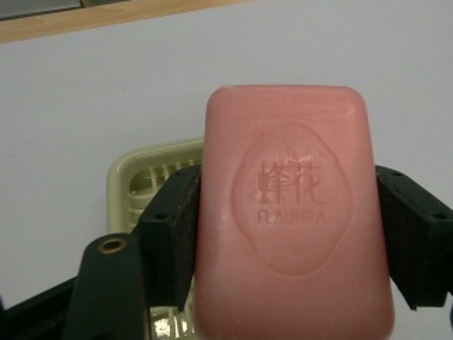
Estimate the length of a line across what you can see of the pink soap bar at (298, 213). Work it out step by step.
True span ≈ 4.8 cm
Edge pixels: (200, 213), (380, 213)
Span in the image = 380 - 200 = 180 px
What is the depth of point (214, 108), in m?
0.091
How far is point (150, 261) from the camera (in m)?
0.069
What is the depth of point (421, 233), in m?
0.070
